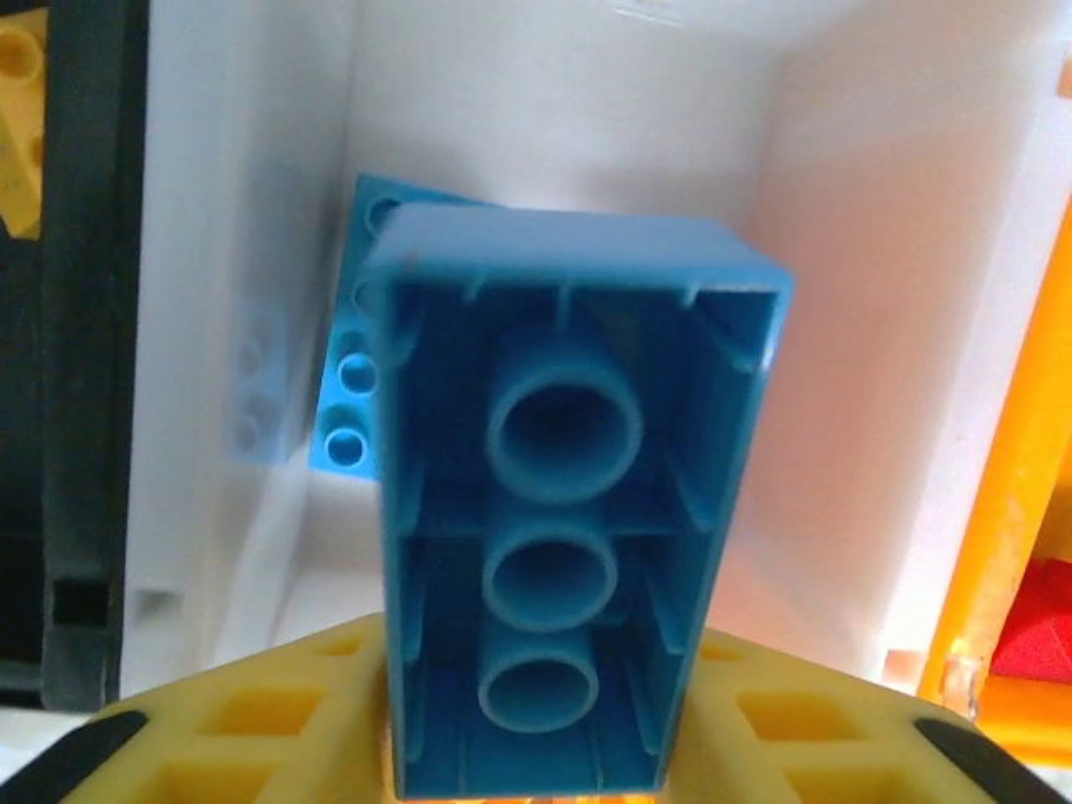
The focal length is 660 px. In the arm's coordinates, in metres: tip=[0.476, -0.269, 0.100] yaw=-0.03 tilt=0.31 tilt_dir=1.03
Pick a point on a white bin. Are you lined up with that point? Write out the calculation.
White bin: pixel (836, 335)
Going straight down, the gripper lands at: (530, 648)
Gap right in the image ≈ 0.063 m
Gap up in the image ≈ 0.041 m
Image right, in the arm's axes = (cos(yaw), sin(yaw)) = (cos(-0.03), sin(-0.03)) = (1.000, -0.030)
Image up, in the arm's axes = (-sin(yaw), cos(yaw)) = (0.030, 1.000)
Move = gap right · image right + gap up · image up = 0.063 · (1.000, -0.030) + 0.041 · (0.030, 1.000) = (0.064, 0.039) m
New position = tip + move = (0.476, -0.269) + (0.064, 0.039) = (0.540, -0.230) m
Distance to move = √(0.064² + 0.039²) = 0.075 m
Lined up (within 0.02 m)? 0.075 ≥ 0.02, so no
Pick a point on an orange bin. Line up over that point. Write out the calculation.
Orange bin: pixel (1022, 503)
Going straight down, the gripper lands at: (530, 648)
Gap right in the image ≈ 0.074 m
Gap up in the image ≈ 0.018 m
Image right, in the arm's axes = (cos(yaw), sin(yaw)) = (cos(-0.03), sin(-0.03)) = (1.000, -0.030)
Image up, in the arm's axes = (-sin(yaw), cos(yaw)) = (0.030, 1.000)
Move = gap right · image right + gap up · image up = 0.074 · (1.000, -0.030) + 0.018 · (0.030, 1.000) = (0.075, 0.016) m
New position = tip + move = (0.476, -0.269) + (0.075, 0.016) = (0.551, -0.253) m
Distance to move = √(0.075² + 0.016²) = 0.077 m
Already lined up (within 0.02 m)? 0.077 ≥ 0.02, so no
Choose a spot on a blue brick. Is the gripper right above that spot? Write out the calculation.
Blue brick: pixel (561, 553)
Going straight down, the gripper lands at: (530, 648)
Gap right in the image ≈ 0.000 m
Gap up in the image ≈ 0.021 m
Image right, in the arm's axes = (cos(yaw), sin(yaw)) = (cos(-0.03), sin(-0.03)) = (1.000, -0.030)
Image up, in the arm's axes = (-sin(yaw), cos(yaw)) = (0.030, 1.000)
Move = gap right · image right + gap up · image up = 0.000 · (1.000, -0.030) + 0.021 · (0.030, 1.000) = (0.001, 0.021) m
New position = tip + move = (0.476, -0.269) + (0.001, 0.021) = (0.477, -0.248) m
Distance to move = √(0.001² + 0.021²) = 0.021 m
Lined up (within 0.02 m)? 0.021 ≥ 0.02, so no
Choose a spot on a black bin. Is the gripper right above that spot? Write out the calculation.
Black bin: pixel (84, 417)
Going straight down, the gripper lands at: (530, 648)
Gap right in the image ≈ -0.057 m
Gap up in the image ≈ 0.034 m
Image right, in the arm's axes = (cos(yaw), sin(yaw)) = (cos(-0.03), sin(-0.03)) = (1.000, -0.030)
Image up, in the arm's axes = (-sin(yaw), cos(yaw)) = (0.030, 1.000)
Move = gap right · image right + gap up · image up = -0.057 · (1.000, -0.030) + 0.034 · (0.030, 1.000) = (-0.056, 0.036) m
New position = tip + move = (0.476, -0.269) + (-0.056, 0.036) = (0.420, -0.233) m
Distance to move = √((-0.056)² + 0.036²) = 0.067 m
Lined up (within 0.02 m)? 0.067 ≥ 0.02, so no
